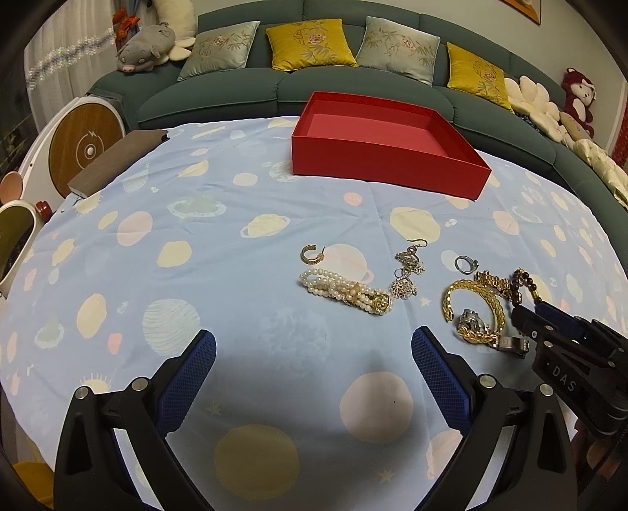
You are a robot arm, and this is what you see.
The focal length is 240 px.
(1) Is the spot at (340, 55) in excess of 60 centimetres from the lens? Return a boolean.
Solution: True
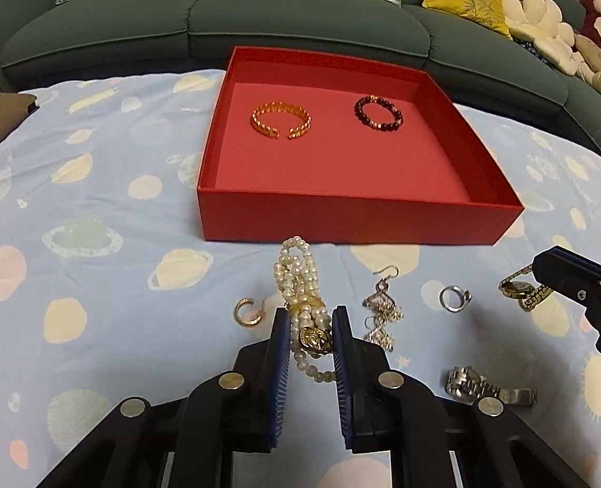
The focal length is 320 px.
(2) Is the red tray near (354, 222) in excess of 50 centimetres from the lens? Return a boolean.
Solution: False
